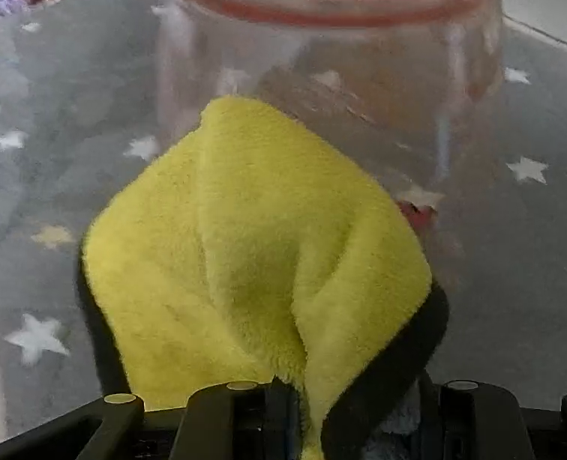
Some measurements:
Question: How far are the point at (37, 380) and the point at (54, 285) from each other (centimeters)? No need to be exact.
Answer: 5 centimetres.

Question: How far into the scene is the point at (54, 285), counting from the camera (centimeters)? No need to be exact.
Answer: 24 centimetres.

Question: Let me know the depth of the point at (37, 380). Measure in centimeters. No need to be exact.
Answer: 21 centimetres.

